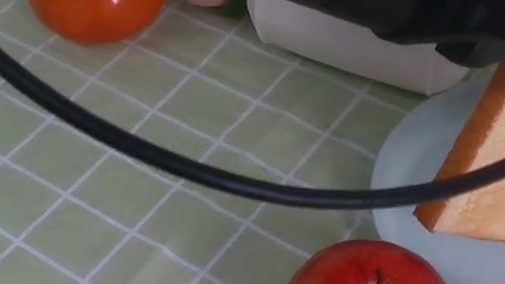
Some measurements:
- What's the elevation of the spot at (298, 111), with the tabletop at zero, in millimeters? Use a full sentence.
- Relative to the tabletop, the height of the spot at (298, 111) is 0 mm.
